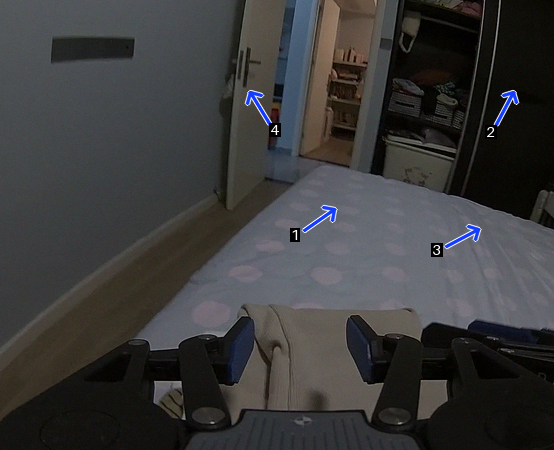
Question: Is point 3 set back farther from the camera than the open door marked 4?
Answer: no

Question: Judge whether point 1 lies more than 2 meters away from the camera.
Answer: no

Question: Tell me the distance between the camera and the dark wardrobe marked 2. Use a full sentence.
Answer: The image puts the dark wardrobe marked 2 at a depth of 1.71 meters.

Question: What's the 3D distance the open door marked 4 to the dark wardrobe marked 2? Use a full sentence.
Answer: The Euclidean distance from the open door marked 4 to the dark wardrobe marked 2 measures 1.93 meters.

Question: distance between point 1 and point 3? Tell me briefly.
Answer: The distance of point 1 from point 3 is about 0.60 meters.

